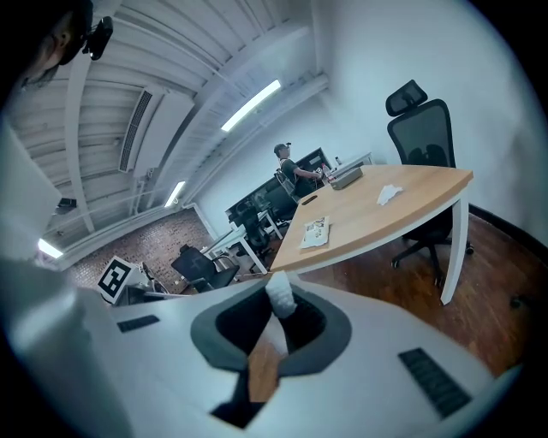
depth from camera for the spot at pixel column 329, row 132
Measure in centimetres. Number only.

270.7

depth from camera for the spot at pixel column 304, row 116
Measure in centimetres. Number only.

274.9

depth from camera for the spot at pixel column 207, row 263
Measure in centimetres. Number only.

175.2

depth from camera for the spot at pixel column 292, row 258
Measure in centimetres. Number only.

45.0

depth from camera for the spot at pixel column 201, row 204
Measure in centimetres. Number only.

456.9

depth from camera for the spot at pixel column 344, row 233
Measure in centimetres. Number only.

39.6

